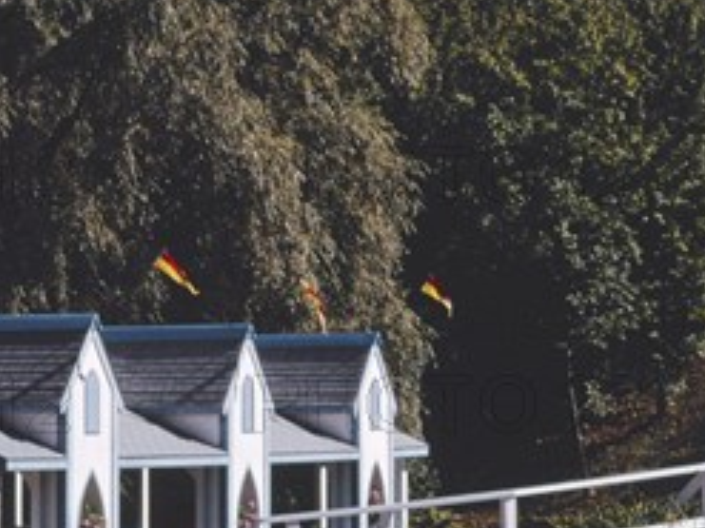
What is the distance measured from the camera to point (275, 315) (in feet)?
152

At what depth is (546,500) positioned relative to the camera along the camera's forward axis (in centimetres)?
6743

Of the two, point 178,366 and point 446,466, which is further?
point 446,466

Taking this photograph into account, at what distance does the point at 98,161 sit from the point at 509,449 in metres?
27.0

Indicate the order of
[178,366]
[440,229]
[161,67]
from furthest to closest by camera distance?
[440,229] → [161,67] → [178,366]

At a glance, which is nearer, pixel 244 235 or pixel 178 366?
pixel 178 366

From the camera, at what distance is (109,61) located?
44.8 metres

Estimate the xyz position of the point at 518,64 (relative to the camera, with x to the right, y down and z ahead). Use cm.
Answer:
(463, -560, 6879)

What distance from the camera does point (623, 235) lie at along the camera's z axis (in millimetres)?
67197

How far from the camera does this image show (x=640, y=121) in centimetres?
6986

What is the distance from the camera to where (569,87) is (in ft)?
223

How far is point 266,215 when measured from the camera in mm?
44753

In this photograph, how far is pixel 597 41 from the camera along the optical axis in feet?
226

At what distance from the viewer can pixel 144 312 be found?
46.4 m

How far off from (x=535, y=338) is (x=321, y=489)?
95.7 ft

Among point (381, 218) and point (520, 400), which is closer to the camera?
point (381, 218)

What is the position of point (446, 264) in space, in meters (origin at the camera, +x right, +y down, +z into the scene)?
(2.55, 0.00, 66.74)

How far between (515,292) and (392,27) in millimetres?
19574

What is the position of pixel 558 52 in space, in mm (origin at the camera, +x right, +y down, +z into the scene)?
(5763, -5936, 68887)

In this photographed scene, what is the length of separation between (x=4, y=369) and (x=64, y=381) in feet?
3.30

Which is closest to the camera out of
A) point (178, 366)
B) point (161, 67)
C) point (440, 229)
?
point (178, 366)

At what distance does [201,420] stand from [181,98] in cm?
1176

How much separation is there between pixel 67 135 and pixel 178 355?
12.3 metres
